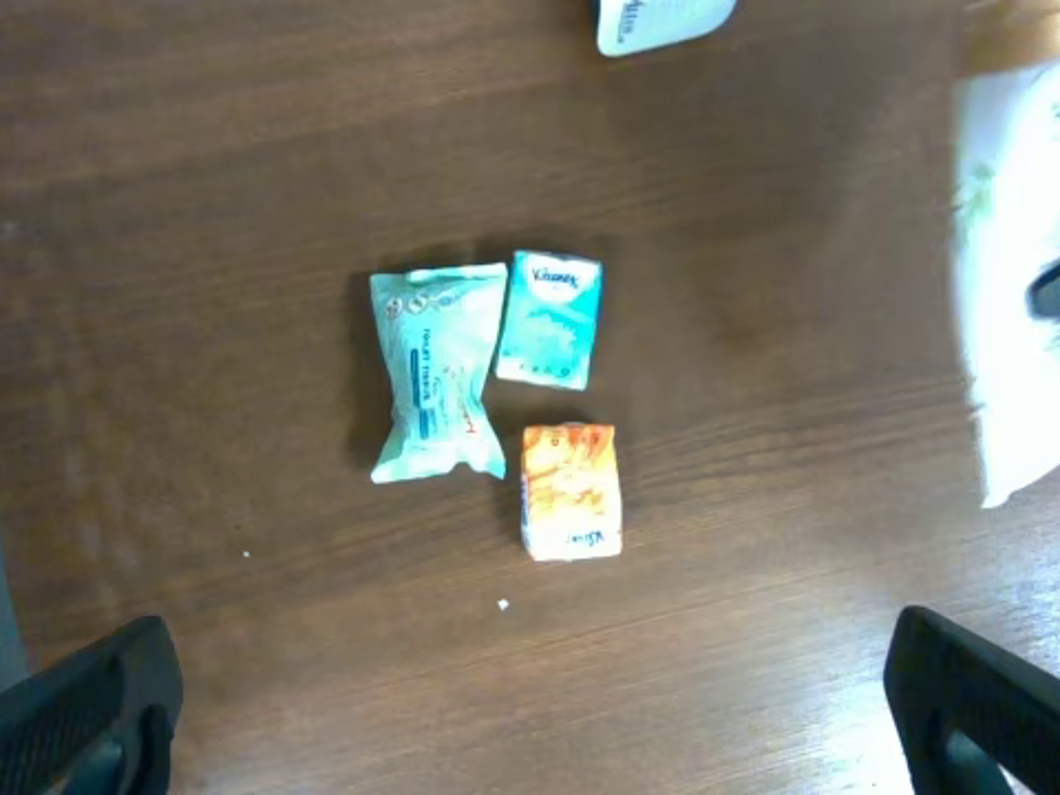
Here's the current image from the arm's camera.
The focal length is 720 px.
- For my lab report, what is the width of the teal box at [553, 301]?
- 5.1 cm.
